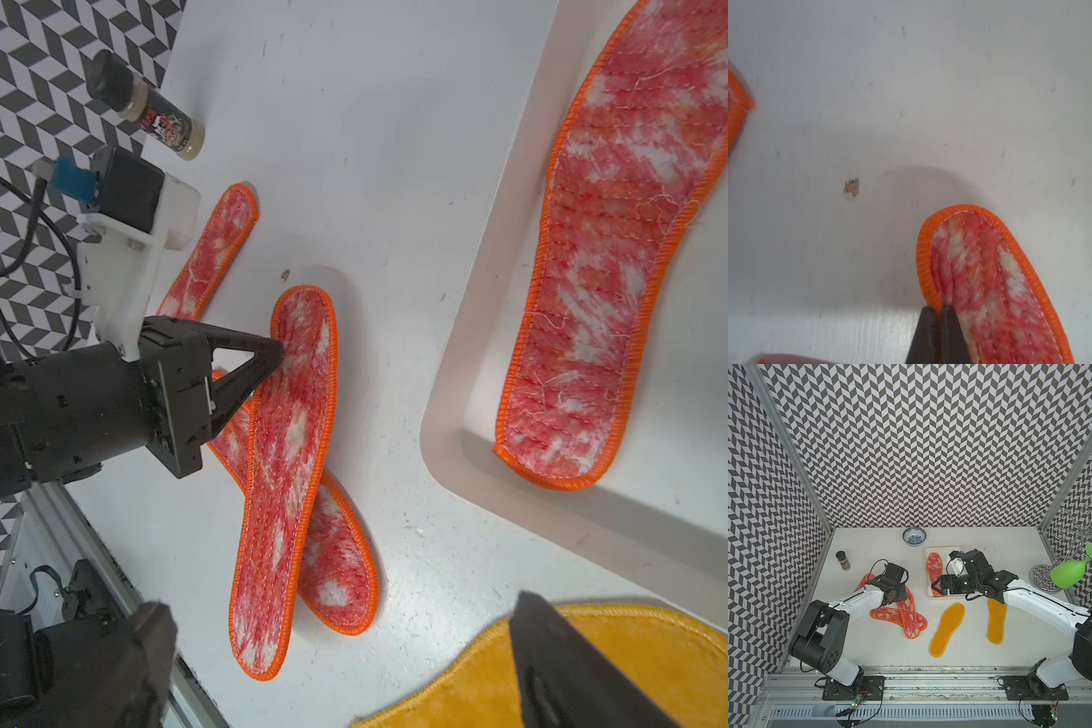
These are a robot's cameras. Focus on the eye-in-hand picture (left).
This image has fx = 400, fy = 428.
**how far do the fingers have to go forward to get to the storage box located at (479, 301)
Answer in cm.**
15.4 centimetres forward.

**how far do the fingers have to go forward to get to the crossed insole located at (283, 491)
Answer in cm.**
15.3 centimetres forward.

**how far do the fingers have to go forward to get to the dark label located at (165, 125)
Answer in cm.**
39.9 centimetres forward.

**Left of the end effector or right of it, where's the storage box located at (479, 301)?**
Easy: right.

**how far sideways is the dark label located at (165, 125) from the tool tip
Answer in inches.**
Roughly 5.8 inches to the left for the dark label located at (165, 125).

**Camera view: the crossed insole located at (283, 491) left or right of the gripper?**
Hmm, left.

